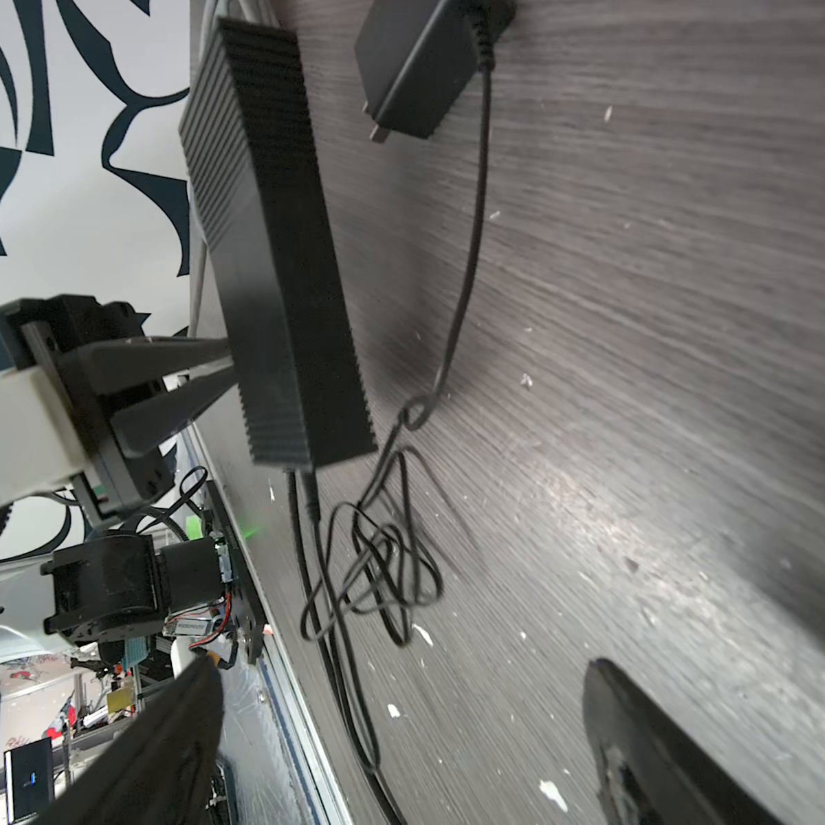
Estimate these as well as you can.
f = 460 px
The side of the gripper that the black ribbed box near [249, 144] is on is the left.
In the gripper's forward direction, the gap from the tips to the black ribbed box near [249, 144] measures 107 mm.
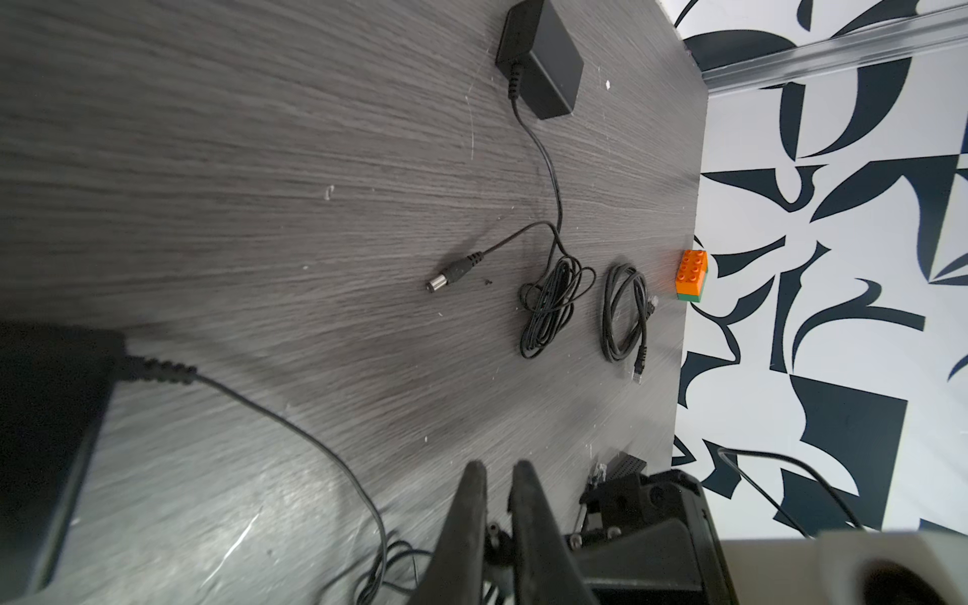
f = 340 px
The side of the gripper that the black power adapter near [536, 47] is on is the right.
In the gripper's forward direction, the gap from the tips to the black power adapter near [536, 47] measures 149 mm.
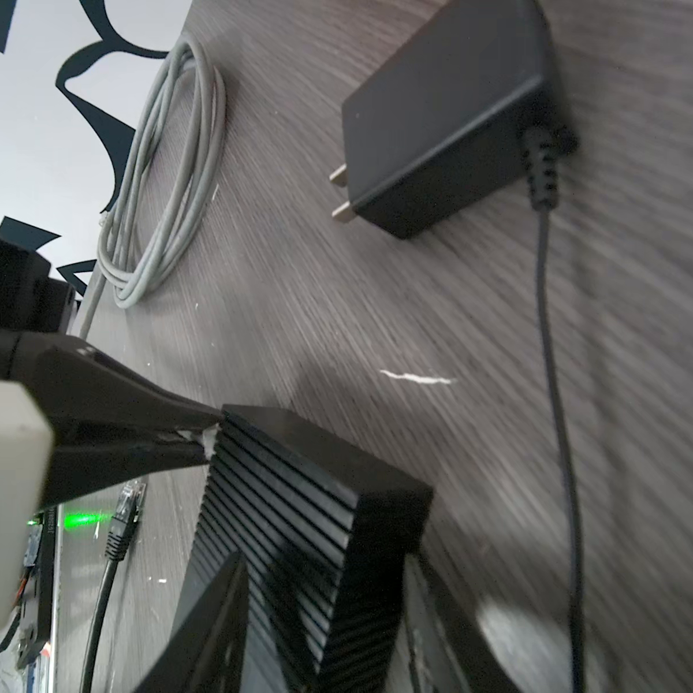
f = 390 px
The side of the gripper that the plug near [439, 116] is on is the right.
In the gripper's forward direction, the gap from the tips to the plug near [439, 116] measures 37 mm.
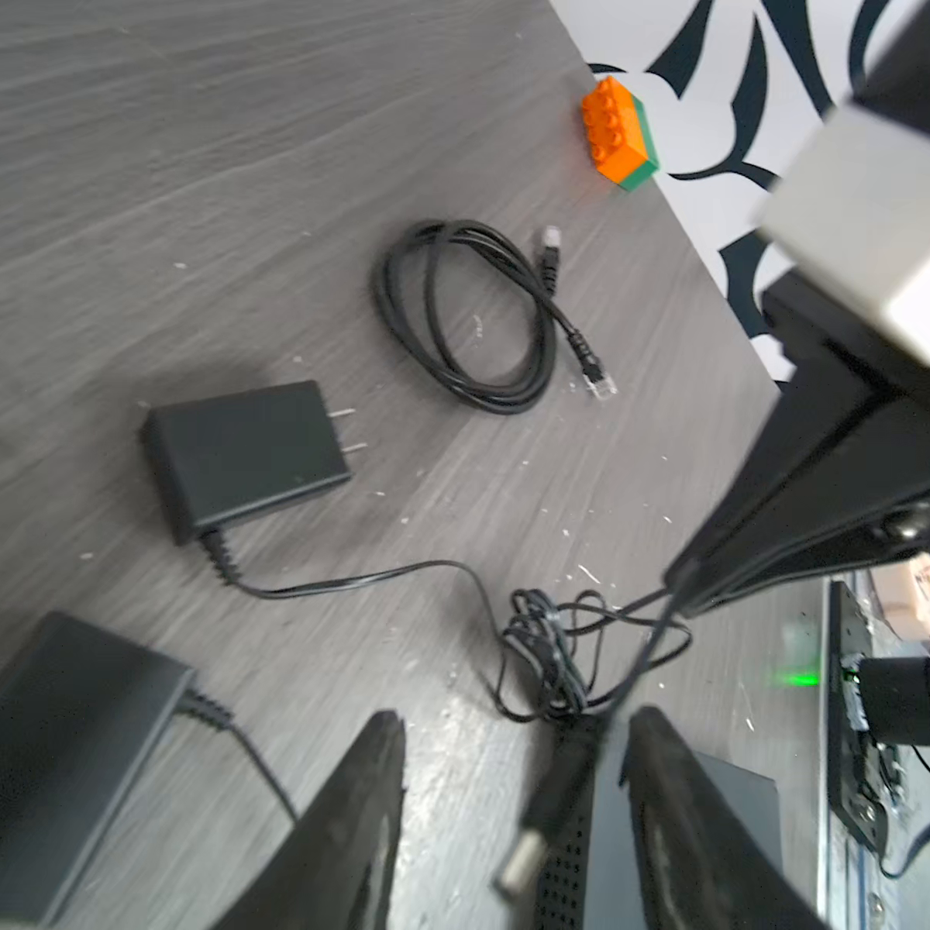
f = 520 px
The side of the gripper that the small adapter near [243, 453] is on is the left.
In the gripper's forward direction, the gap from the tips to the small adapter near [243, 453] measures 76 mm.
